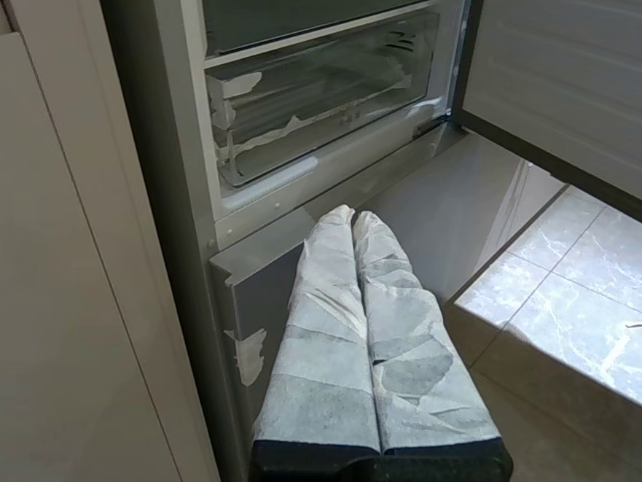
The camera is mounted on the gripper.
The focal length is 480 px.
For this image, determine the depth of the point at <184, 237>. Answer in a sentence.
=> The z-distance from the camera to the point at <184, 237> is 55.2 cm.
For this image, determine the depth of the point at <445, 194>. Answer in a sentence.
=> The z-distance from the camera to the point at <445, 194> is 92.7 cm.
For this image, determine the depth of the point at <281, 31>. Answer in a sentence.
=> The z-distance from the camera to the point at <281, 31> is 53.3 cm.
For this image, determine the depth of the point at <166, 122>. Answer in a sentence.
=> The z-distance from the camera to the point at <166, 122> is 45.8 cm.
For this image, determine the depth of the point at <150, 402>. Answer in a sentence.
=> The z-distance from the camera to the point at <150, 402> is 64.6 cm.
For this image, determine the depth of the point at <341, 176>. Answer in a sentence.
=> The z-distance from the camera to the point at <341, 176> is 70.9 cm.
